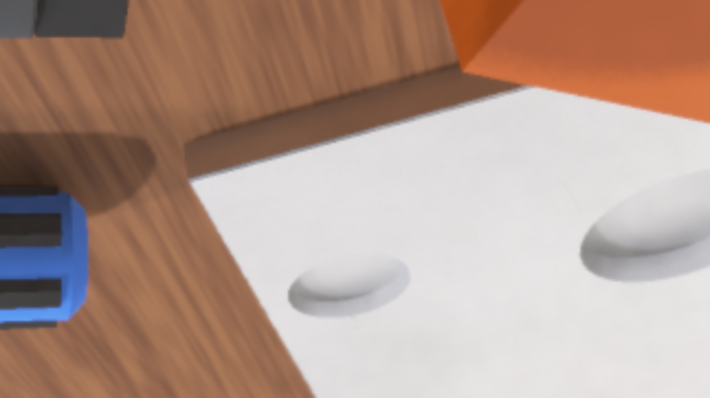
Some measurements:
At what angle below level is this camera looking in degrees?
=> 32
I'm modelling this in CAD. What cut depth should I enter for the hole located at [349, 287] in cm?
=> 0.4
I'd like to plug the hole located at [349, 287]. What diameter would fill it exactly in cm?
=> 2.7
